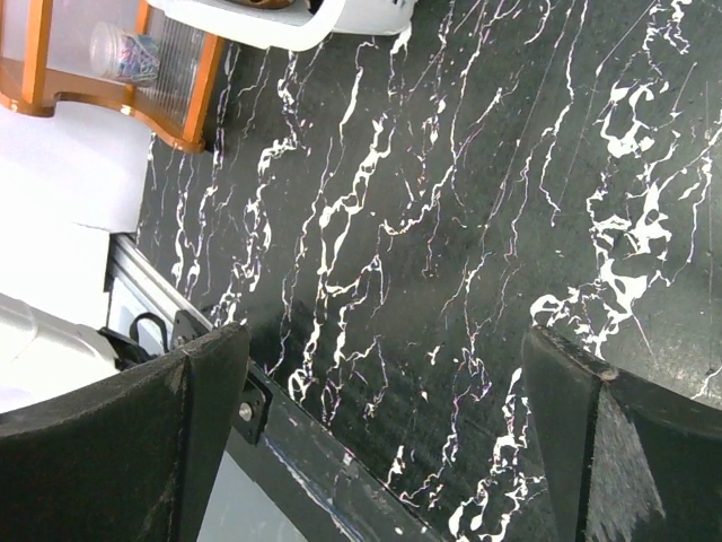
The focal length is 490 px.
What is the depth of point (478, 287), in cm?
34.8
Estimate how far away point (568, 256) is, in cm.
30.7
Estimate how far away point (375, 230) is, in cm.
40.6
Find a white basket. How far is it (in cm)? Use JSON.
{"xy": [289, 28], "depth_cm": 29.9}
